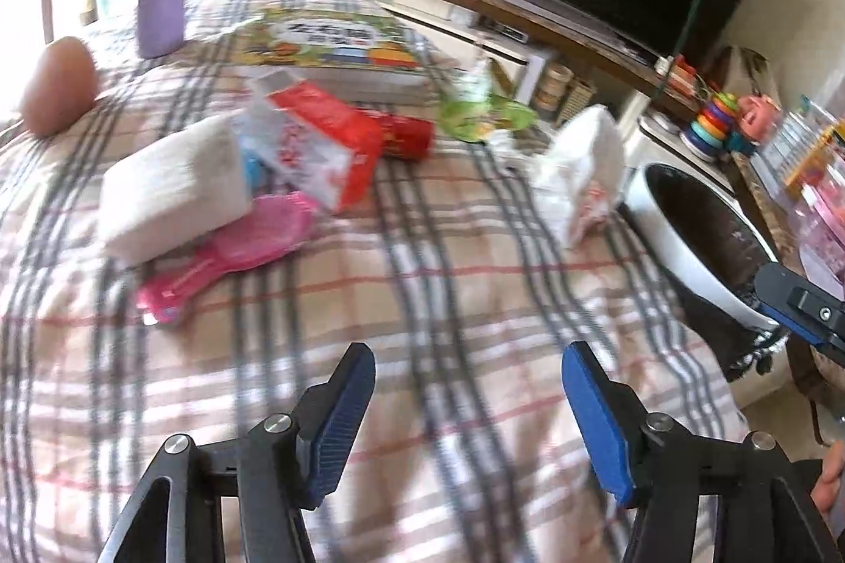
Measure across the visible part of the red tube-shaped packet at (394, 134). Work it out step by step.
True size ~ 2.6 cm
Opposite edges: (390, 156), (398, 115)
Apparent size = sqrt((398 - 390)**2 + (156 - 115)**2) = 42 px
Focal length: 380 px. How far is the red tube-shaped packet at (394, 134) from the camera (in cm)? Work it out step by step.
Depth = focal length * true size / apparent size = 380 * 2.6 / 42 = 23.5 cm
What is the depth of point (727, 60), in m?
0.975
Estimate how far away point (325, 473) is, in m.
0.065
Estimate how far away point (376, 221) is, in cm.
19.8
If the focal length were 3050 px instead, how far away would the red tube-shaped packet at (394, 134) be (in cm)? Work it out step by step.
Depth = focal length * true size / apparent size = 3050 * 2.6 / 42 = 188.8 cm
